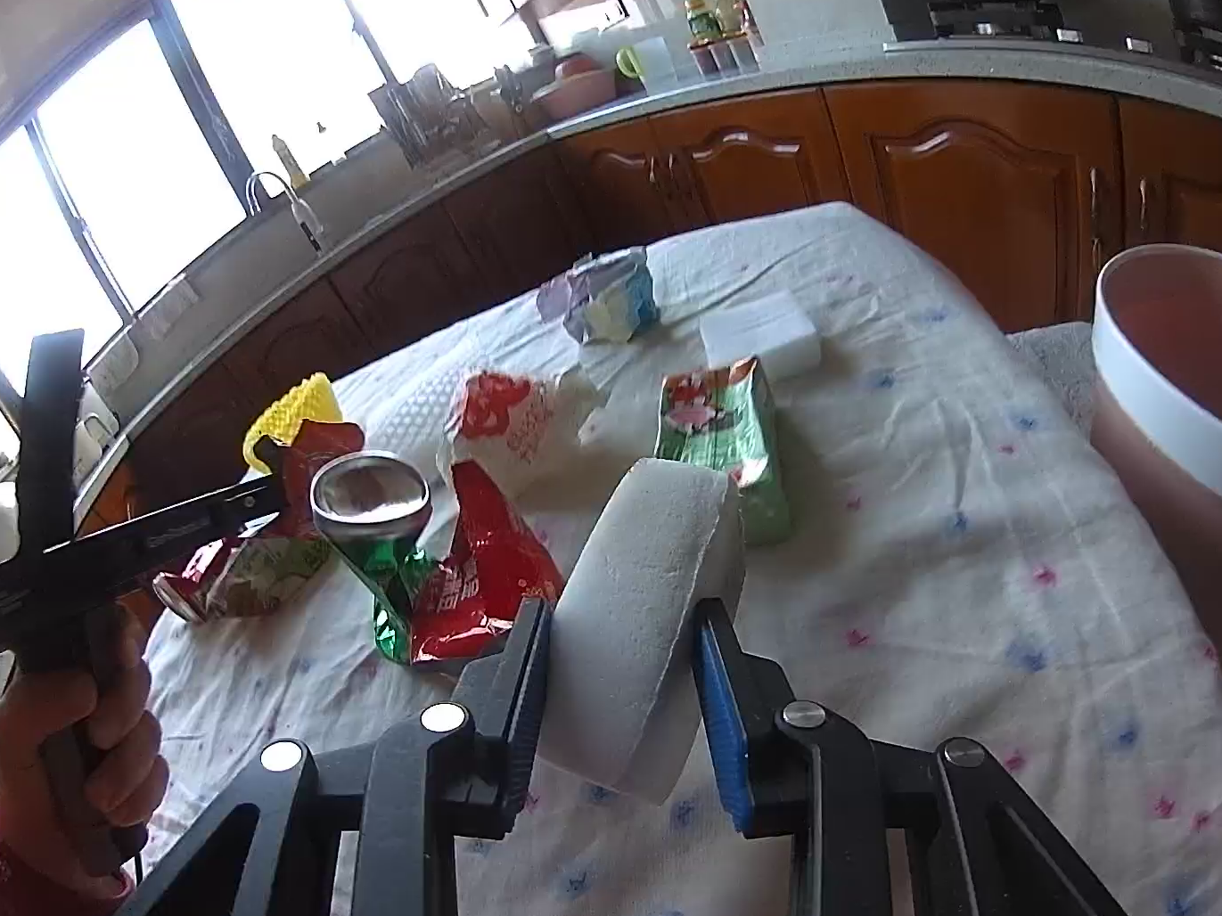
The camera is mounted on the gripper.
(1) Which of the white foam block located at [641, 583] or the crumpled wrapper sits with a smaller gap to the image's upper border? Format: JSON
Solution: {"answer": "the crumpled wrapper"}
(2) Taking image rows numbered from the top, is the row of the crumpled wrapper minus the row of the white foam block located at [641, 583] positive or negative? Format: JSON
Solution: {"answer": "negative"}
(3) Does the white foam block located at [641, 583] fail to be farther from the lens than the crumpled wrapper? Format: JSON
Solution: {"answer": "yes"}
